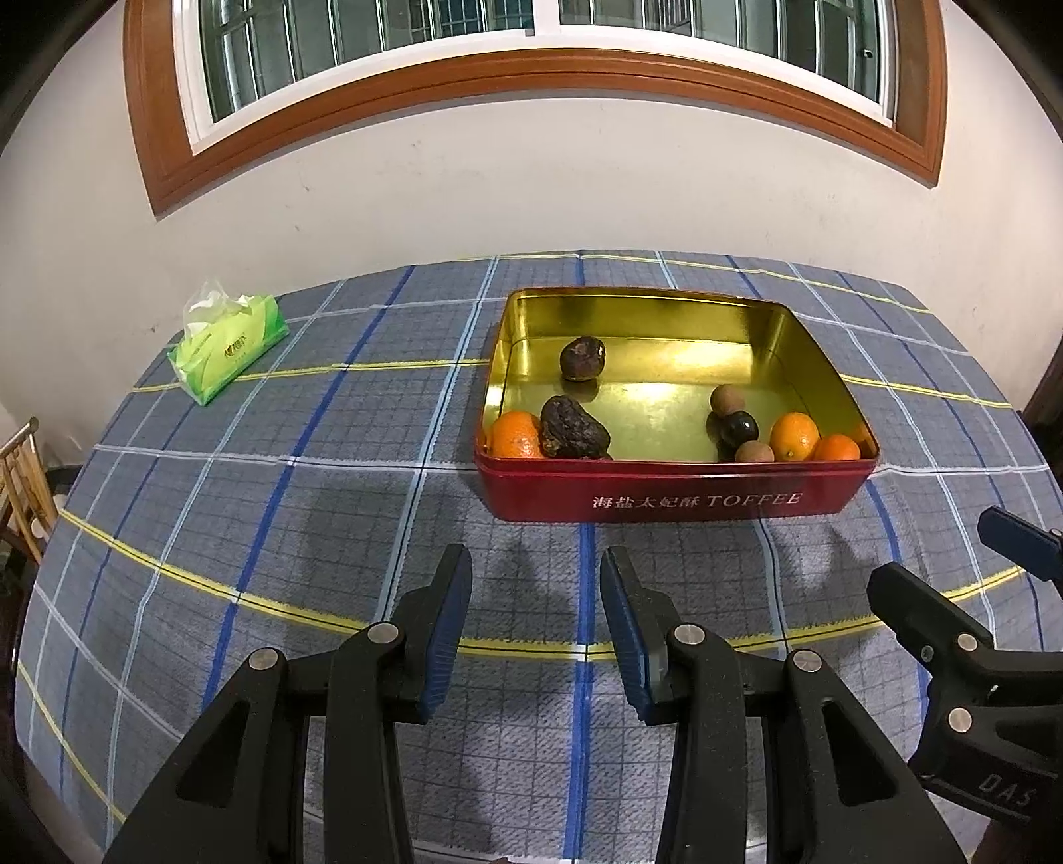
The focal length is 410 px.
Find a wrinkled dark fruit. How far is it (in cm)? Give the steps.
Position in the image: (570, 433)
Edges: (541, 427), (604, 427)
Span in pixels = 604 − 541 = 63 px
Actual span ≈ 3.1 cm
Distance = focal length × actual span ÷ span in pixels = 410 × 3.1 ÷ 63 = 20.2 cm
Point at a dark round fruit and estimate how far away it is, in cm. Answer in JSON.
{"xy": [736, 427], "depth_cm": 23.4}
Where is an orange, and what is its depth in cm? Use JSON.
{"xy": [795, 433], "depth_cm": 21.4}
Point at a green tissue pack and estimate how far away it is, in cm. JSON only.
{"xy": [226, 334], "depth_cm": 32.2}
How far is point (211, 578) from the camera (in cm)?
20.0
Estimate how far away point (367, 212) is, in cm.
52.6
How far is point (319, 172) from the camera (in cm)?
46.5
